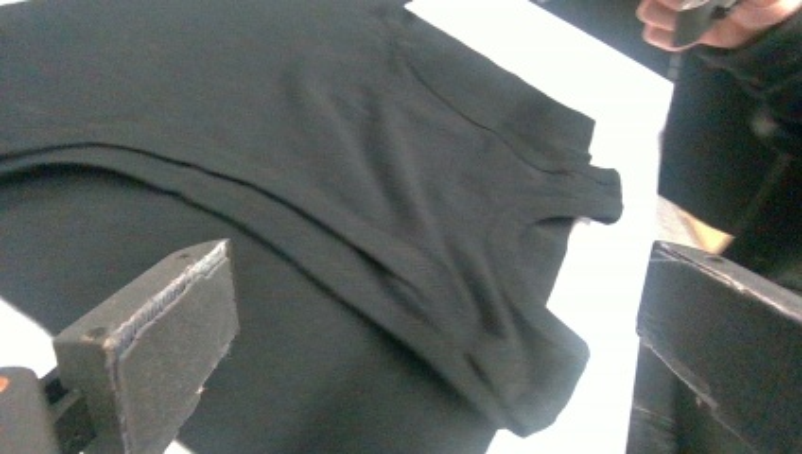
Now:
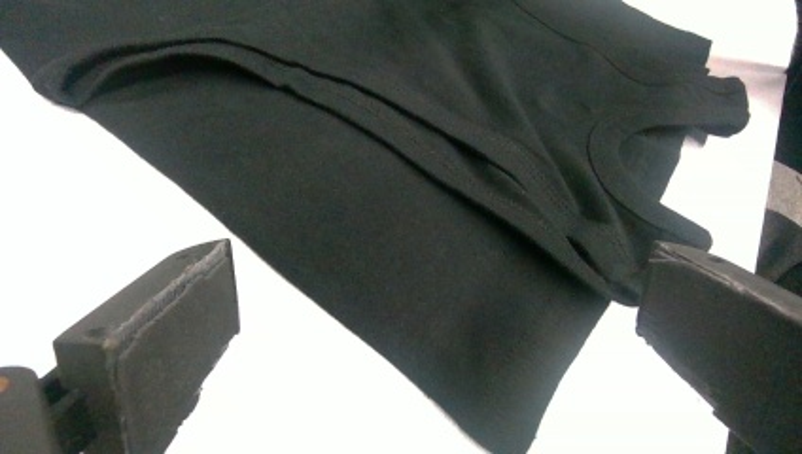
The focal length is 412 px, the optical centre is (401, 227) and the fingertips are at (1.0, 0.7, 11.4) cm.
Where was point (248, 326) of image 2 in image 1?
out of view
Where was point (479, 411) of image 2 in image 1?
out of view
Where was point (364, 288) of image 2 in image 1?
[245, 423]
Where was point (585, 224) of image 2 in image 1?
[482, 339]
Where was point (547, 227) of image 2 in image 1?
[446, 345]
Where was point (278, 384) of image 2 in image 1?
out of view
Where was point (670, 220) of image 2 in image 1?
[557, 331]
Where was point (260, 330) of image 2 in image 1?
out of view
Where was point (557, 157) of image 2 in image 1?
[457, 259]
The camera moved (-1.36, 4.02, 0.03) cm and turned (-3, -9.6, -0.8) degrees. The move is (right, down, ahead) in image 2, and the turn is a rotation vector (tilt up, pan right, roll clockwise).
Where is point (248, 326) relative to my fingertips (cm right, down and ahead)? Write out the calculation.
In image 1: out of view, so can't triangulate
Depth by eye ≈ 13.1 cm
Right of the camera = (x − centre x) × depth / focal length = (248 − 401) × 13.1 / 412 = -4.9 cm
Down from the camera = (y − centre y) × depth / focal length = (326 − 227) × 13.1 / 412 = 3.1 cm
Offset = (right, down, depth) − fingertips = (-4.9, 3.1, 13.1) − (1.0, 0.7, 11.4) = (-5.9, 2.4, 1.7) cm
Between the fingers? no
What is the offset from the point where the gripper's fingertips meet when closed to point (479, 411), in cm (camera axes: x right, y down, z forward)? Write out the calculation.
In image 1: out of view, so can't triangulate
Depth by eye ≈ 12.8 cm
Right of the camera = (x − centre x) × depth / focal length = (479 − 401) × 12.8 / 412 = 2.4 cm
Down from the camera = (y − centre y) × depth / focal length = (411 − 227) × 12.8 / 412 = 5.7 cm
Offset = (right, down, depth) − fingertips = (2.4, 5.7, 12.8) − (1.0, 0.7, 11.4) = (1.4, 5.0, 1.4) cm
Between the fingers? no
